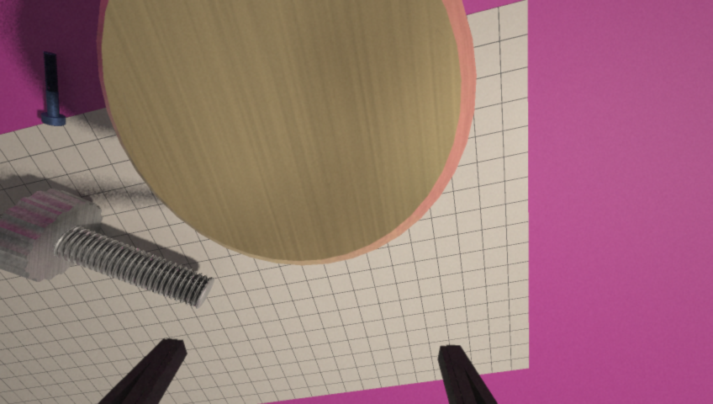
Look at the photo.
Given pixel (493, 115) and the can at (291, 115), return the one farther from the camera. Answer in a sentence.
Pixel (493, 115) is further away.
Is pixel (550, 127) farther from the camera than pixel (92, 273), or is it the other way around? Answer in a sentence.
Pixel (92, 273) is further.
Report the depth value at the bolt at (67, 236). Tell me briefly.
Depth: 16.4 centimetres.
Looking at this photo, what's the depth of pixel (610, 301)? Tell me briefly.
21.0 centimetres, roughly.
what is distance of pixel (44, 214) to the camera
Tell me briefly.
Approximately 15.3 centimetres.
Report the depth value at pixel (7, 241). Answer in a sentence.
Pixel (7, 241) sits about 14.6 centimetres away.
